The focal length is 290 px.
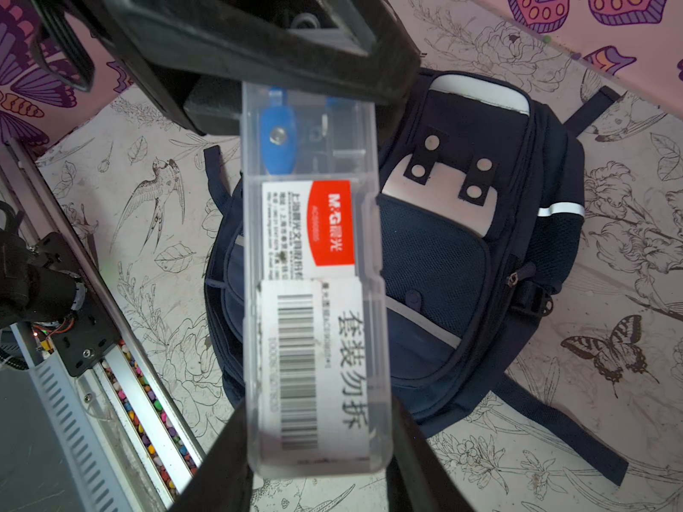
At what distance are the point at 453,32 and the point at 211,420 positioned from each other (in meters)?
0.631

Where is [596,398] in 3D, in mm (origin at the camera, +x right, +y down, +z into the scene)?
(266, 140, 332)

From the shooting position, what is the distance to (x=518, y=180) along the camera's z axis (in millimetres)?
309

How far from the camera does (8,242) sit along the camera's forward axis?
0.912ft

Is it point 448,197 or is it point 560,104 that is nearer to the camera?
point 448,197

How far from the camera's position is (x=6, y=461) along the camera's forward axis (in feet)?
1.046

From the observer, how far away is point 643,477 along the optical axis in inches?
12.33

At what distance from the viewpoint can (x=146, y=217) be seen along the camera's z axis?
0.404 m

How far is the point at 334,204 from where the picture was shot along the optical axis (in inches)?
3.11

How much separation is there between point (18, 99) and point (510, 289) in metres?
0.752

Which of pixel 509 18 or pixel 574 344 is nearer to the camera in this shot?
pixel 574 344

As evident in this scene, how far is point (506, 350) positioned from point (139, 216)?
489 mm

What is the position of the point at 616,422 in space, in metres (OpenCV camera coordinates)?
(0.280, 0.160, 0.326)

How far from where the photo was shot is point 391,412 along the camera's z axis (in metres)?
0.085

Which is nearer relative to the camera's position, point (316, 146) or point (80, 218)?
point (316, 146)

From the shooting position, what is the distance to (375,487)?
0.312 m

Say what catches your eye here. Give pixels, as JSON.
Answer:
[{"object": "clear plastic pencil case", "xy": [314, 289]}]

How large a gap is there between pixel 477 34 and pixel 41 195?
0.737m
